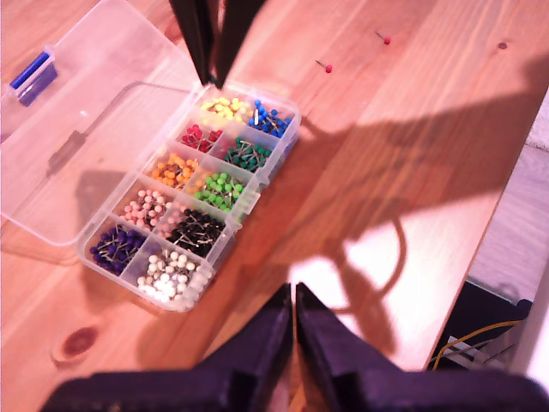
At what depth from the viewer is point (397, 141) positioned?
0.22m

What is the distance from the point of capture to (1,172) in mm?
232

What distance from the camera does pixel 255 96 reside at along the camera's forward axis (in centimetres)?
22.5

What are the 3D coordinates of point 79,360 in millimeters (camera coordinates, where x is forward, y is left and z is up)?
(180, 93, -69)

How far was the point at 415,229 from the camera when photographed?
0.642 feet

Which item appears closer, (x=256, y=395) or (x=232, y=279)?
(x=256, y=395)

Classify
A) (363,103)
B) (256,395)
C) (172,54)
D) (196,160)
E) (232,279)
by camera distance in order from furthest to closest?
1. (172,54)
2. (363,103)
3. (196,160)
4. (232,279)
5. (256,395)

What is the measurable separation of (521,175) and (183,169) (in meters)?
1.07

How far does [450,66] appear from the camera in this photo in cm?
24.1

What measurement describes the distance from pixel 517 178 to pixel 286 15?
0.97 metres

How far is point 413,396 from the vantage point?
0.05 m

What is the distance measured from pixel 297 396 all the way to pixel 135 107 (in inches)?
7.58

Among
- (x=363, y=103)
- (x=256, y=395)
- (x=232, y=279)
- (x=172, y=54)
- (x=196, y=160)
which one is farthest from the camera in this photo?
(x=172, y=54)

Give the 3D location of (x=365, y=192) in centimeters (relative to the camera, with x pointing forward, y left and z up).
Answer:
(20.7, -4.6, 1.0)

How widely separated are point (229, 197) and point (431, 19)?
0.18m

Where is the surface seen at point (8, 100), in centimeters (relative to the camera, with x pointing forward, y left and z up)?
(18.6, 13.0, 5.3)

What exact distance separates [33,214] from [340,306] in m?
0.17

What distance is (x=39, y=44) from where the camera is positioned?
0.28m

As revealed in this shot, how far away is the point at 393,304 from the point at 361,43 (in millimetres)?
171

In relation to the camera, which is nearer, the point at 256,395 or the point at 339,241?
the point at 256,395

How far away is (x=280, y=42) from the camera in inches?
10.34

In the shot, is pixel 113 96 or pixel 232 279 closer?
pixel 232 279

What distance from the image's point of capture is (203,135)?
228 millimetres
